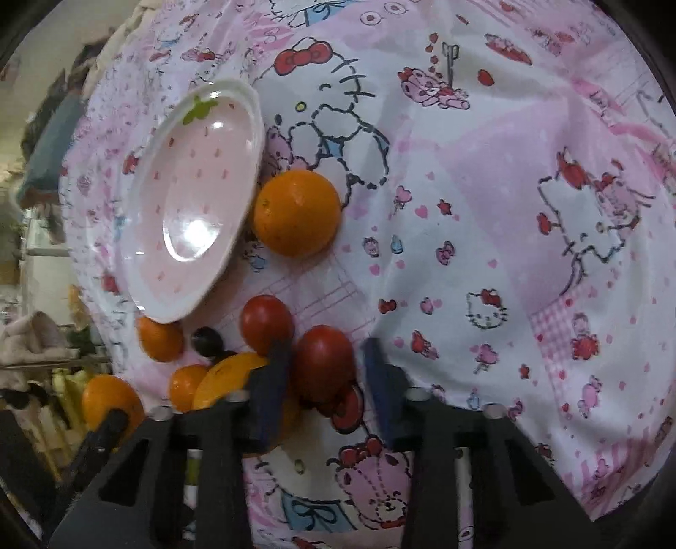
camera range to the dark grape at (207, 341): 163 millimeters
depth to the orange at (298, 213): 109 millimeters
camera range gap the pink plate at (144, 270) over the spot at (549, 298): 121 millimeters
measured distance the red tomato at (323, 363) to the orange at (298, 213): 66 millimeters
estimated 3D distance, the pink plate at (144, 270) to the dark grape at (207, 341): 108 millimeters
